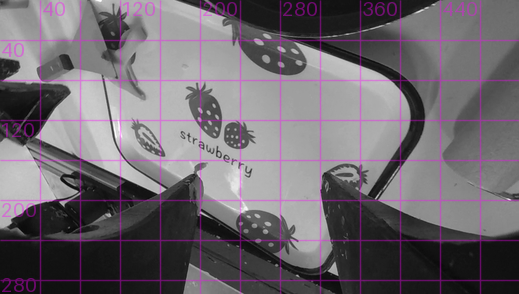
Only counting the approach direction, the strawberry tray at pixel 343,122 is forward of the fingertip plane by 3.0 inches.
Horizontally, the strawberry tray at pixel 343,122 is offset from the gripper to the right.
